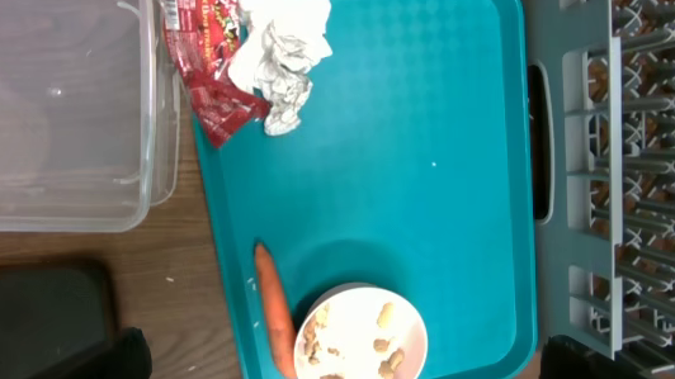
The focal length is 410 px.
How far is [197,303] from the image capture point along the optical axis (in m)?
0.38

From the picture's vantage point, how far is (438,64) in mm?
378

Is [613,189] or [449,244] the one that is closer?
[613,189]

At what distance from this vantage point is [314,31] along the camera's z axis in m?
0.35

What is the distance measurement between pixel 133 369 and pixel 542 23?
1.288ft

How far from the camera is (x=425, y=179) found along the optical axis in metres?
0.39

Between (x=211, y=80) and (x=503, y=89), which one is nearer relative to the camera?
(x=211, y=80)

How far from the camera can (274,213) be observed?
37.6 cm

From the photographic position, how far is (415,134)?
1.261 ft

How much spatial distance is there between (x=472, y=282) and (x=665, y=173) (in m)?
0.22

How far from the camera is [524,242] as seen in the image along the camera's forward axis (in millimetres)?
408

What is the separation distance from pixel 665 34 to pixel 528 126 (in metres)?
0.15

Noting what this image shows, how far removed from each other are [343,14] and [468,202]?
0.21 m

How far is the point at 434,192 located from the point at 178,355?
28.7 cm

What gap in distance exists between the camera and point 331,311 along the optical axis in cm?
38.1

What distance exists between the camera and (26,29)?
0.33 metres

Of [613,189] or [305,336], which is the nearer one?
[613,189]

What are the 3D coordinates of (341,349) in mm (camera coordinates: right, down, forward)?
(4, 150, 381)

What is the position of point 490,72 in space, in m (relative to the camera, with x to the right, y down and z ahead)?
(0.143, -0.109, 0.386)

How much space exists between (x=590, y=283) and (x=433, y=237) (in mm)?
140

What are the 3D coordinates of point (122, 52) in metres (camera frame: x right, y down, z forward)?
(-0.175, -0.111, 0.341)
